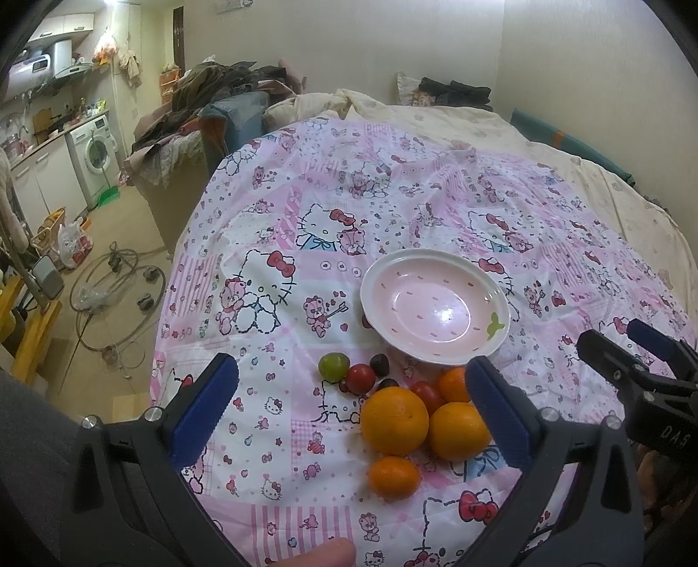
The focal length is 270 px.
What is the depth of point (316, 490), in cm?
17.1
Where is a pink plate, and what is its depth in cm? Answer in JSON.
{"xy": [436, 305], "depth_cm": 34.8}
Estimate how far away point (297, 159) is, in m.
0.57
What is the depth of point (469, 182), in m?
0.58
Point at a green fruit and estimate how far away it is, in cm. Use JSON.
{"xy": [334, 365], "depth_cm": 25.0}
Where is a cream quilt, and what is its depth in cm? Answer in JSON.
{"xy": [480, 127], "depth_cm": 106.4}
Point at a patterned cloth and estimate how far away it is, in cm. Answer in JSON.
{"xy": [306, 262], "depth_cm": 36.1}
